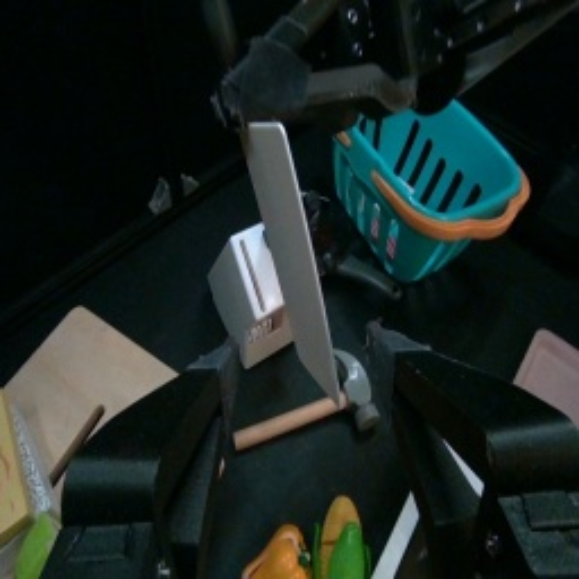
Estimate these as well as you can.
The tan handle @ (281, 426) and the spot at pixel (32, 252) are 308 mm apart.
From where the picture was taken, the spot at pixel (118, 286) is about 425 mm away.
Between the board @ (93, 374) and the white block @ (254, 283), the one that comes first in depth is the board.
Between the basket @ (430, 173) and the spot at pixel (50, 360), the nearer to the camera turns out to be the spot at pixel (50, 360).
Looking at the spot at pixel (261, 263) and the spot at pixel (32, 252), the one further back is the spot at pixel (32, 252).
Checking the tan handle @ (281, 426) against the spot at pixel (44, 292), the one with less depth is the tan handle @ (281, 426).
